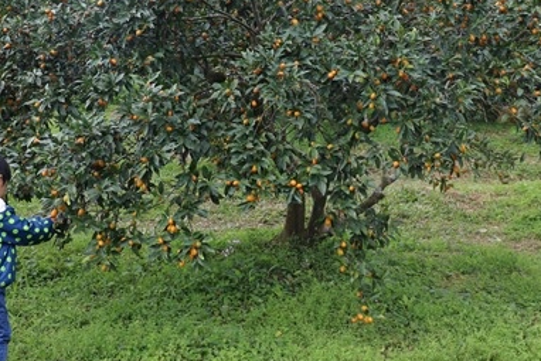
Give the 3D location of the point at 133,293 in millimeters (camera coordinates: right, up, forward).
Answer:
(-1011, -836, 6300)

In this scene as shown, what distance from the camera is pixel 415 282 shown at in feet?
21.5

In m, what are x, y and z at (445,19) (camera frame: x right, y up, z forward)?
(1.18, 1.09, 5.54)

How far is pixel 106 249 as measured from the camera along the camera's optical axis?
16.6 ft

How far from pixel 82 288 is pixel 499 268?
3411 millimetres

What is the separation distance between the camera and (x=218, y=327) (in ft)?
18.3

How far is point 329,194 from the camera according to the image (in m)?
5.01

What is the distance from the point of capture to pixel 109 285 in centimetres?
661

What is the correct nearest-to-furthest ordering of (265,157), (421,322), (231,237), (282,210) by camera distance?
(265,157) → (421,322) → (231,237) → (282,210)

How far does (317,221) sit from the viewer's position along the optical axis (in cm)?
673

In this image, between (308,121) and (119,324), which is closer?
(308,121)

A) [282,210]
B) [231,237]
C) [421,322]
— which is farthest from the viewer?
[282,210]

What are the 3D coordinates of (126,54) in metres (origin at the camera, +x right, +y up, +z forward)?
(-0.93, 0.82, 5.44)

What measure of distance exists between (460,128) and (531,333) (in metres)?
1.53

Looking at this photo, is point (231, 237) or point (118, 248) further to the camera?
point (231, 237)

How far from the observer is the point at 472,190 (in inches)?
426

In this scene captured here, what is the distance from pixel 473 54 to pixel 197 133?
78.6 inches

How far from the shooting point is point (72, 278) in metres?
6.87

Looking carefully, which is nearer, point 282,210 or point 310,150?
point 310,150

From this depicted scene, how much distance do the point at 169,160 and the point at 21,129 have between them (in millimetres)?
1870

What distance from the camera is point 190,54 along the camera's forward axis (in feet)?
18.9

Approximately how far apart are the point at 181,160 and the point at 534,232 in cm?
517

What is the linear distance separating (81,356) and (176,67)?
201 centimetres
